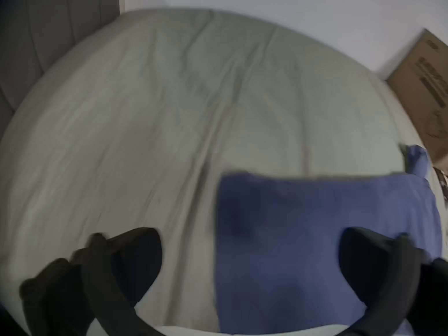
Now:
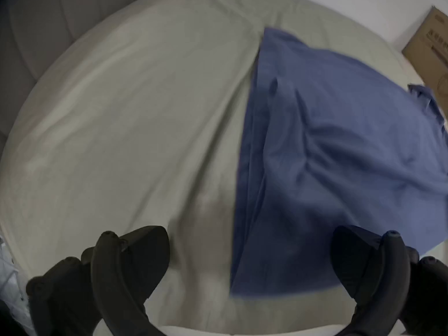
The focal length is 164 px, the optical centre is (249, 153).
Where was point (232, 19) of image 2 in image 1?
[153, 117]
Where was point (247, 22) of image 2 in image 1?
[173, 123]
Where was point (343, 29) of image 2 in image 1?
[327, 82]
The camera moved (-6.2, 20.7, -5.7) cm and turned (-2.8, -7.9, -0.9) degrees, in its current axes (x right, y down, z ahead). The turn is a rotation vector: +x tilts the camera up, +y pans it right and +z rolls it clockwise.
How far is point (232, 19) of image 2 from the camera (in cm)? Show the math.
Same point in image 1: (153, 117)
Lens distortion: too large to triangulate
Depth by eye ~ 25.2 cm
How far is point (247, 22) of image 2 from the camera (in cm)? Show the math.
Same point in image 1: (173, 123)
Lens distortion: too large to triangulate
Depth by eye ~ 25.3 cm
